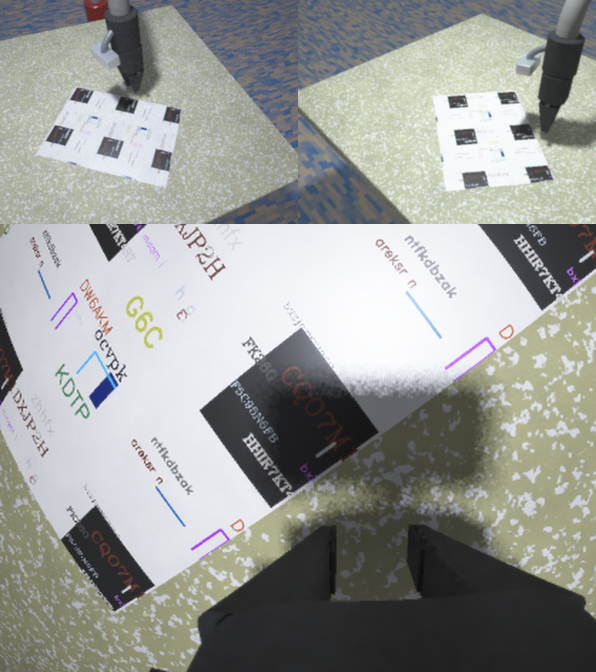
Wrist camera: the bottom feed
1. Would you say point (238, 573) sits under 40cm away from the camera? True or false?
True
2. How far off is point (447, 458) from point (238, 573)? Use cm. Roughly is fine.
Straight line: 10cm.
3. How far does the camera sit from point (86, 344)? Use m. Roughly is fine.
About 0.15m from the camera.
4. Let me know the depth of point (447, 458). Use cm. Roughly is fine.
Roughly 13cm.
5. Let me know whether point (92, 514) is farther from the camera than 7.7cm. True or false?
True
